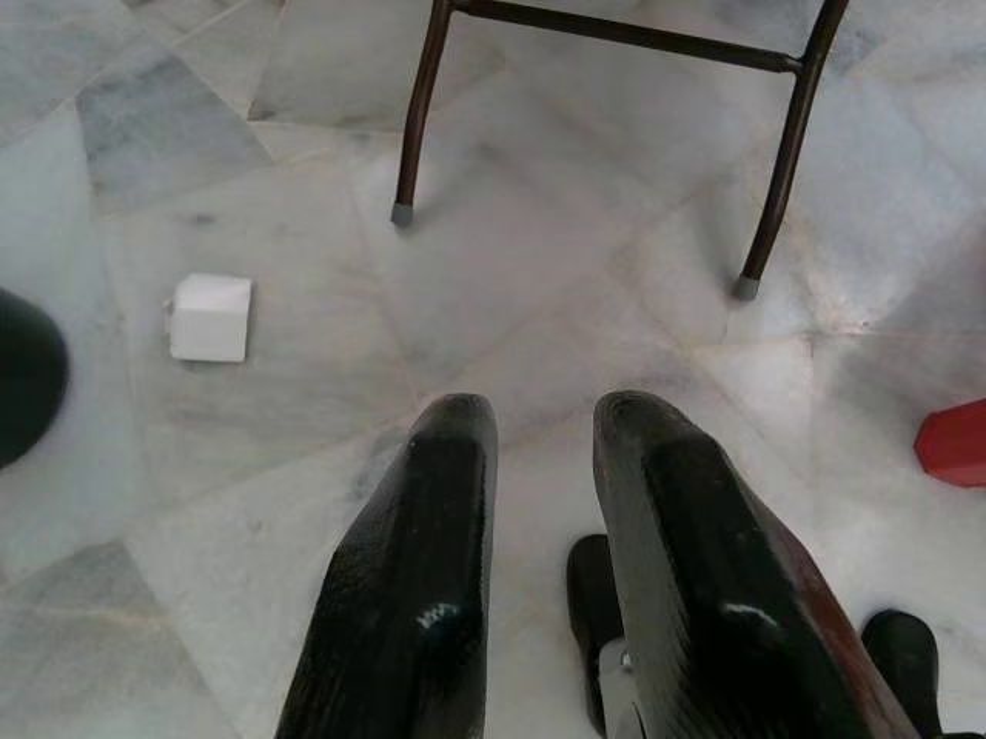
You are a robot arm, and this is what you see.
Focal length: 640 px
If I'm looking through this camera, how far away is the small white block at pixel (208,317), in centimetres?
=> 73.2 cm
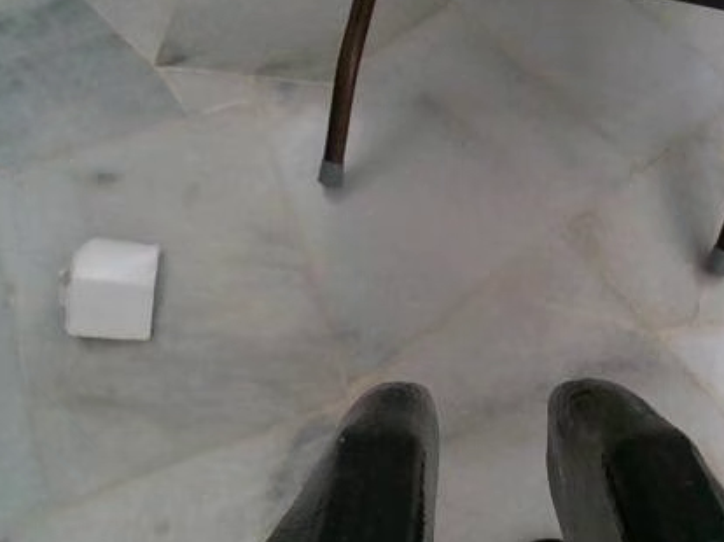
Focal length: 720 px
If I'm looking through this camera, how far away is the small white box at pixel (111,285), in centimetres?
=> 73.4 cm
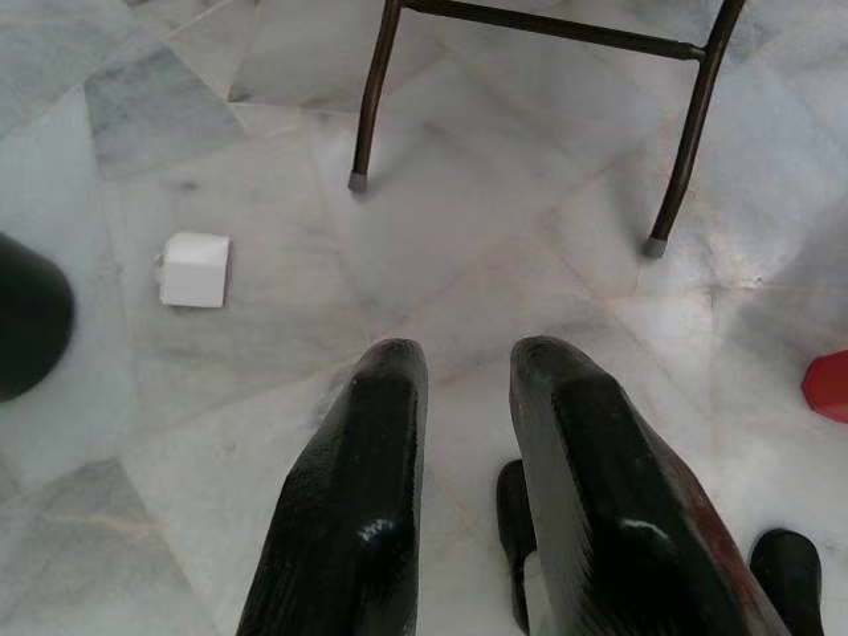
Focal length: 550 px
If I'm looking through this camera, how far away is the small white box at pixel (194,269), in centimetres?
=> 74.6 cm
